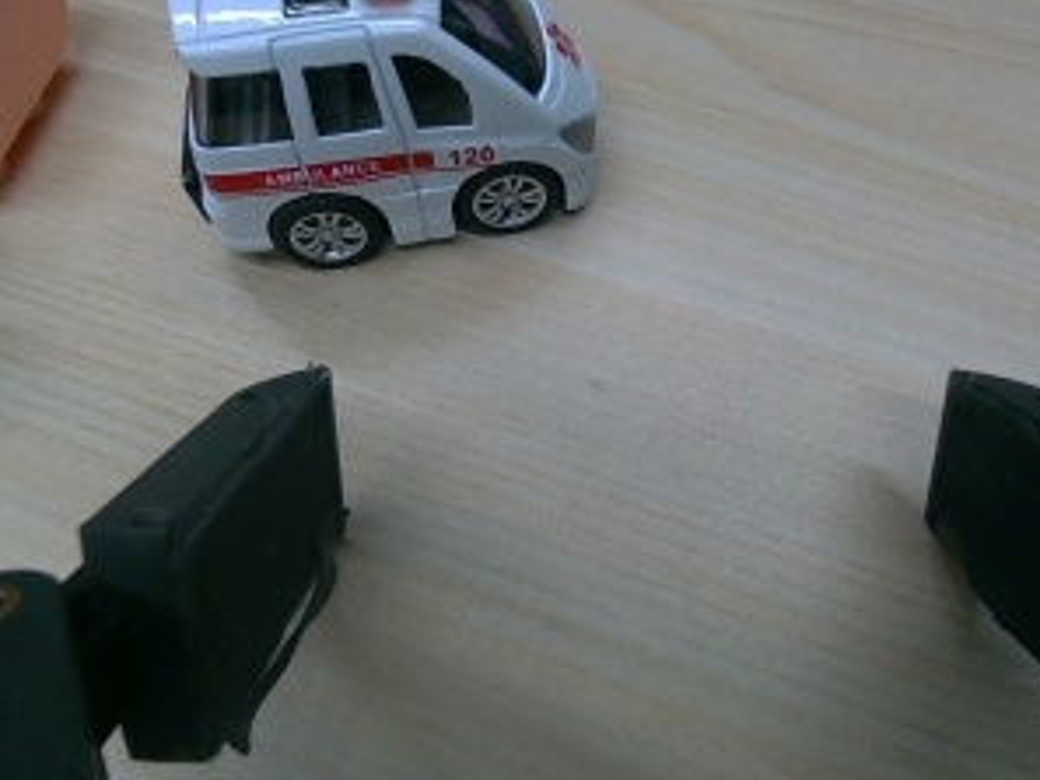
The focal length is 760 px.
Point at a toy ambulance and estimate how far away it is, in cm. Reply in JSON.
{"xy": [393, 120], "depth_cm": 10.4}
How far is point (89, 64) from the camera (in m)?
0.148
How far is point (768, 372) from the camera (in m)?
0.114
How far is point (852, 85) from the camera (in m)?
0.144
